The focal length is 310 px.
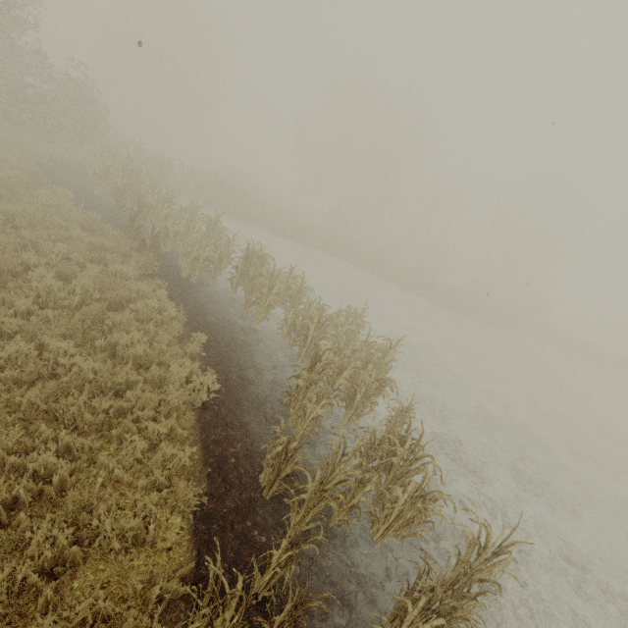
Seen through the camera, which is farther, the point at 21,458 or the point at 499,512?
the point at 499,512

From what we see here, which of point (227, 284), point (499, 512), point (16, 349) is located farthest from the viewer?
point (227, 284)

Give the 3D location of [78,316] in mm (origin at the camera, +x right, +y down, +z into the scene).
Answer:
(-4662, 48, 6203)

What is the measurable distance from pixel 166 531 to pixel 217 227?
1121cm

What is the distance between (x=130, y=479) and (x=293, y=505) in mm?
2400

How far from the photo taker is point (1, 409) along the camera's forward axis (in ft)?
15.3

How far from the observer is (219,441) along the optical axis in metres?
5.80

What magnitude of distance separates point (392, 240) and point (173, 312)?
29.4 meters

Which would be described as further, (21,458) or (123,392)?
(123,392)

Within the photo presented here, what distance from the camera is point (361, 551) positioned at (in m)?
5.17

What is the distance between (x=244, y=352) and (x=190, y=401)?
2.53 m

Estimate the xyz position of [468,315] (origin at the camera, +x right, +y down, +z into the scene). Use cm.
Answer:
(1360, 13, 2762)

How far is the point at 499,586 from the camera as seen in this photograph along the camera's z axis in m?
4.50

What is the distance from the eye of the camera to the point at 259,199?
32062mm

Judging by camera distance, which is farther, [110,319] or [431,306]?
[431,306]

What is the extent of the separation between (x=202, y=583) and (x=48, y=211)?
11937 mm

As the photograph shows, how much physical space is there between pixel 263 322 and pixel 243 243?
8.84m

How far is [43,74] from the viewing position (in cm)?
1819

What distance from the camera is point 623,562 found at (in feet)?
26.2

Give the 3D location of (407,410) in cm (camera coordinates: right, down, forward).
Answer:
(225, 232, 752)

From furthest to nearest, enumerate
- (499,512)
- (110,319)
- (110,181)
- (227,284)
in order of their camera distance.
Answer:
(110,181), (227,284), (499,512), (110,319)

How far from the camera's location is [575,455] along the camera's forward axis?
12.4 m
